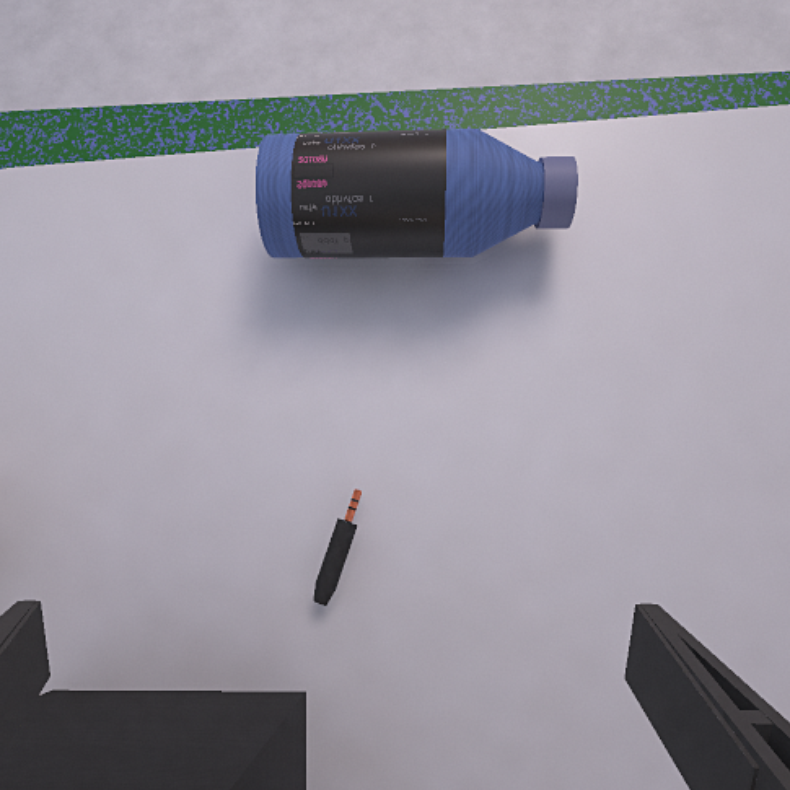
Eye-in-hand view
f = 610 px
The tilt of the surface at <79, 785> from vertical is 0 deg.
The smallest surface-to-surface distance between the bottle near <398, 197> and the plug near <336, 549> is 0.10 m.
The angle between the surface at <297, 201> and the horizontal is 34 deg.
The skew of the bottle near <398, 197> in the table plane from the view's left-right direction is 2 deg.
